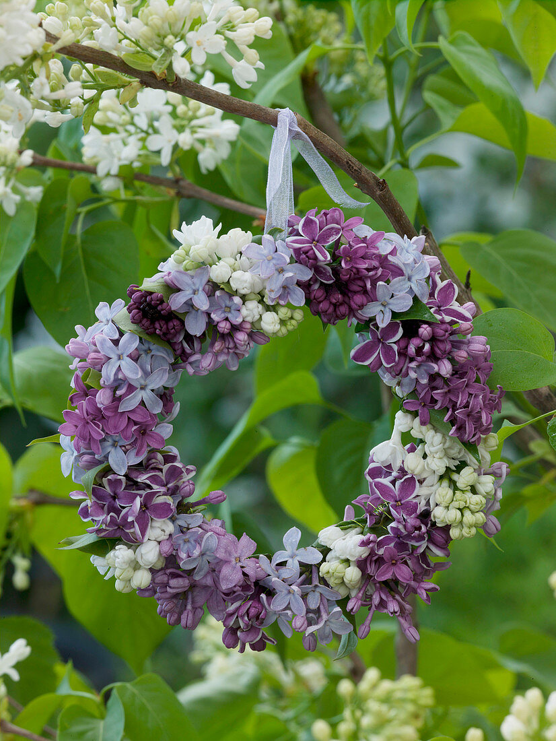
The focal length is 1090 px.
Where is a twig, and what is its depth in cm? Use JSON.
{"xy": [256, 115], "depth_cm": 48.4}
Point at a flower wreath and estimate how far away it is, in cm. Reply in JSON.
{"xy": [226, 333], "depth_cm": 47.5}
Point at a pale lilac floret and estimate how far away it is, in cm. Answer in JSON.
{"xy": [386, 304], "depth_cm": 47.2}
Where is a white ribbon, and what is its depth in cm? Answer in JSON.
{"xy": [287, 175], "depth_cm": 50.3}
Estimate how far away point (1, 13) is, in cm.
43.0
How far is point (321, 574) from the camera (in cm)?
49.3
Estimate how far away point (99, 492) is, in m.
0.483
